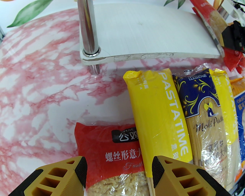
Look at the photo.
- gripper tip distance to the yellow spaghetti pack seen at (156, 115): 0.09 m.
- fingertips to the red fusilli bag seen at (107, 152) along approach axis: 0.05 m.
